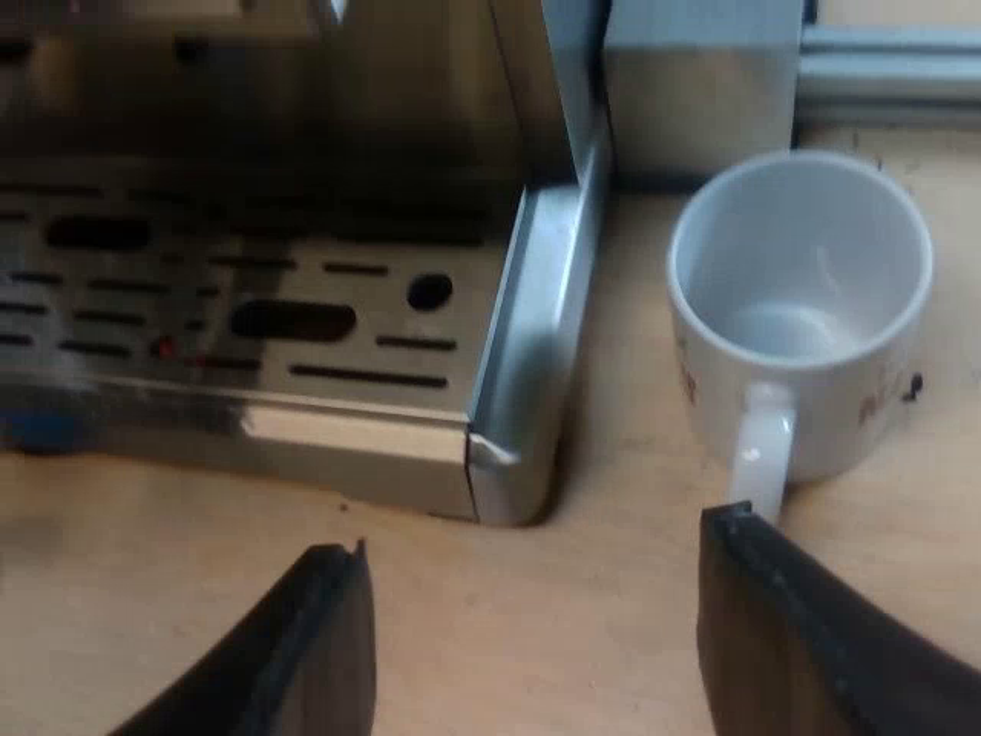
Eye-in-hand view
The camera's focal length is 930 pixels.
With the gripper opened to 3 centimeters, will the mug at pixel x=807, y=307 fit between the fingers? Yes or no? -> no
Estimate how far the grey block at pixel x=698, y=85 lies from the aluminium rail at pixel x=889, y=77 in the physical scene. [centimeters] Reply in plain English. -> In the real scene, the aluminium rail at pixel x=889, y=77 and the grey block at pixel x=698, y=85 are separated by 8.7 centimeters, point to point.
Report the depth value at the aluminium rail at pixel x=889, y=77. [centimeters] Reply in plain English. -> The depth of the aluminium rail at pixel x=889, y=77 is 40.3 centimeters.
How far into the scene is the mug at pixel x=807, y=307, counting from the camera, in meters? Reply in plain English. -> The mug at pixel x=807, y=307 lies at roughly 0.381 meters from the camera.
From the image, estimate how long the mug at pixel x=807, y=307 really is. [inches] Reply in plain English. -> Measured along its longest side, the mug at pixel x=807, y=307 is about 4.9 inches.
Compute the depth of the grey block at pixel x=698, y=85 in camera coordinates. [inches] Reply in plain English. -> The grey block at pixel x=698, y=85 sits 15.2 inches from the camera.
